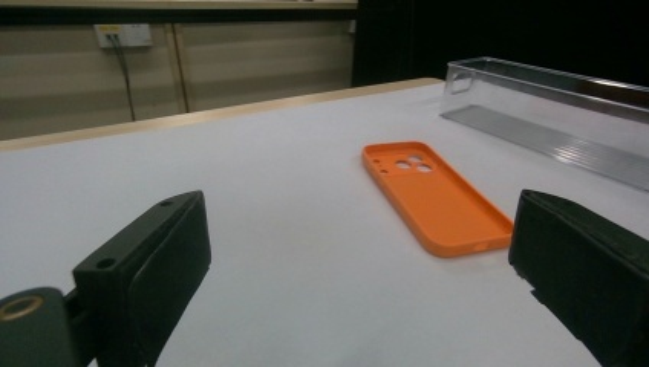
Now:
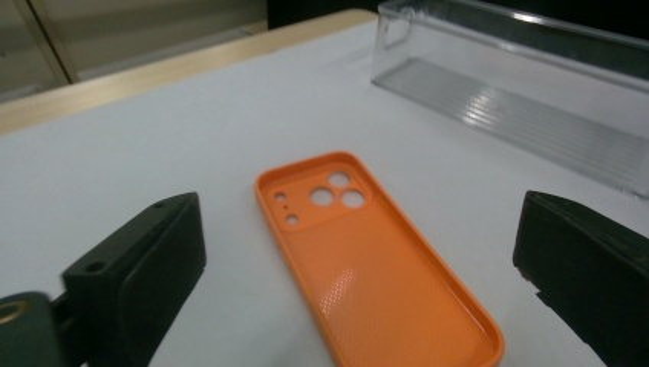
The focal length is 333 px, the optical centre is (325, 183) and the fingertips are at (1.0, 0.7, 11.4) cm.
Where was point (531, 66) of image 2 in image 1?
[569, 110]
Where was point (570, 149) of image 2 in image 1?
[595, 163]
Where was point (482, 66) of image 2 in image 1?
[530, 111]
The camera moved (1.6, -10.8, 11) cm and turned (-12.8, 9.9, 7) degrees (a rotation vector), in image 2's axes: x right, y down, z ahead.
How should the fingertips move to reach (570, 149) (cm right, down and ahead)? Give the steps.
Match in image 1: (595, 163)
Lens distortion: small
Corrected for the turn = (595, 163) rotated by (12.8, -9.9, -7) degrees = (512, 65)
Shift in y = 65 − 149 = -84 px
Pixels from centre = 65 − 183 = -118 px
Depth = (focal length × move down − pixels from centre × move ahead) / shift = (333 × (-10.8) − (-118) × 11) / (-84) = (-3596.4 − (-1298)) / (-84) = -2298.4 / (-84) = 27.4 cm
Right of the camera ≈ 20.4 cm
Down from the camera ≈ -2.9 cm
From the fingertips = (right, down, depth) − fingertips = (20.4, -2.9, 27.4) − (1.0, 0.7, 11.4) = (19.4, -3.6, 16.0) cm
Between the fingers? no
